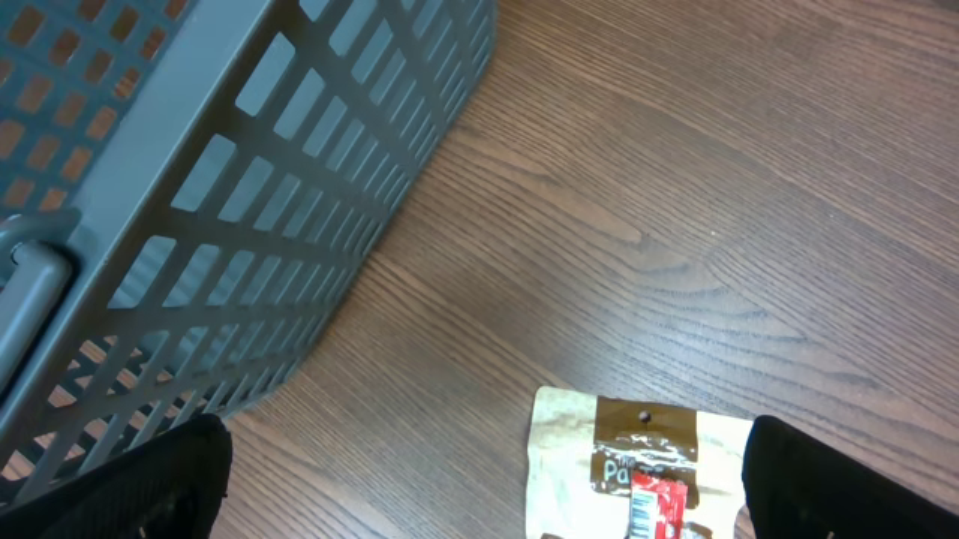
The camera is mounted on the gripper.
approach-axis distance from the gripper tips to the grey basket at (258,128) ... 3.7 in
lateral and vertical gripper move to the grey basket ... left by 2.9 in, up by 1.7 in
sideways alignment to the beige pouch ... right by 3.3 in
